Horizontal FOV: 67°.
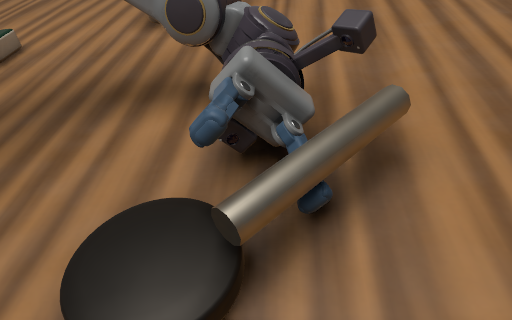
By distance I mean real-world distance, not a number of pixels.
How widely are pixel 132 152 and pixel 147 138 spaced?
2.4 centimetres

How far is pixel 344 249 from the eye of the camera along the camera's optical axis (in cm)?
24.5

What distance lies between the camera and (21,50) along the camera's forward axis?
64.8cm

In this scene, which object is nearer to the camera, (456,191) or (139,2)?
(456,191)

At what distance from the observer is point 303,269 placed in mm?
237

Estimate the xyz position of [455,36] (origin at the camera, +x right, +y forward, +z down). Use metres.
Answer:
(0.250, 0.482, -0.155)

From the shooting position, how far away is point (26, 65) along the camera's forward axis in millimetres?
587

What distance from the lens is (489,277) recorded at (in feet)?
0.71

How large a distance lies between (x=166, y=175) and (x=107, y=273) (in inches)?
4.70

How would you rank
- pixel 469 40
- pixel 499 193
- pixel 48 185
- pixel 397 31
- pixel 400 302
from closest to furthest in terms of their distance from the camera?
pixel 400 302
pixel 499 193
pixel 48 185
pixel 469 40
pixel 397 31

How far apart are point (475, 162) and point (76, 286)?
0.949ft

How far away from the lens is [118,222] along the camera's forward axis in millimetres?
253

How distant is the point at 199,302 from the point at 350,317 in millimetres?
82

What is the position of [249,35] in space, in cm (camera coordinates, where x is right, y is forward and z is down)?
(-0.6, 34.8, -11.3)

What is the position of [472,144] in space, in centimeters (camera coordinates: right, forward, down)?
(17.6, 31.2, -1.3)

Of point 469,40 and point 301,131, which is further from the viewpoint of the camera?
point 469,40

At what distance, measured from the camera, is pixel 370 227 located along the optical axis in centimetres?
25.7

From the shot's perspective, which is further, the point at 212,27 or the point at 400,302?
the point at 212,27

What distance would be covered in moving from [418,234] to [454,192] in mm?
51

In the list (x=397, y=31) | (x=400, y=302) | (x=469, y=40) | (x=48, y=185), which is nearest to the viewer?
(x=400, y=302)

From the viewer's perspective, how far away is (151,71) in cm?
51.0

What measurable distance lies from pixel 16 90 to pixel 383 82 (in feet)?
1.54

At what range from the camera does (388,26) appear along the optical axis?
535mm
